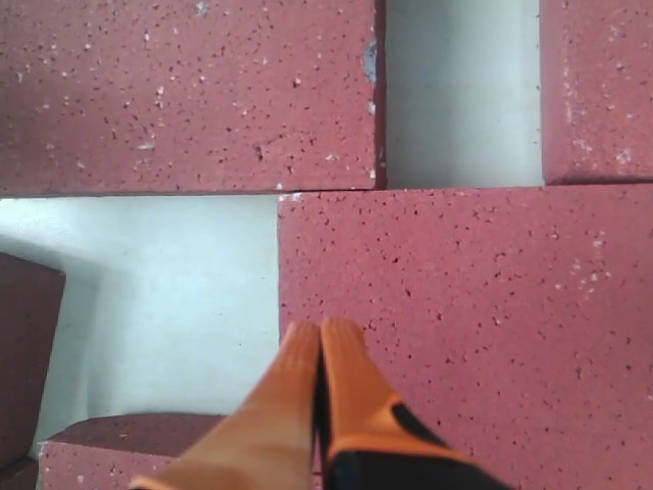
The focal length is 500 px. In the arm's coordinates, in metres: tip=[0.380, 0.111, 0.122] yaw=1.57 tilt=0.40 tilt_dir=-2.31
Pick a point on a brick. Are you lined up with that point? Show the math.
Brick: pixel (502, 303)
Where the gripper would land: (385, 284)
Error right in the image ≈ 0.045 m
Error up in the image ≈ -0.004 m
Image right, in the arm's axes = (cos(yaw), sin(yaw)) = (cos(1.57), sin(1.57)) = (0.001, 1.000)
Image up, in the arm's axes = (-sin(yaw), cos(yaw)) = (-1.000, 0.001)
Move = error right · image right + error up · image up = 0.045 · (0.001, 1.000) + (-0.004) · (-1.000, 0.001) = (0.004, 0.045) m
Target = tip + move = (0.380, 0.111) + (0.004, 0.045) = (0.384, 0.156) m
Distance to move = √(0.004² + 0.045²) = 0.045 m
Lined up (within 0.02 m)? 0.045 ≥ 0.02, so no
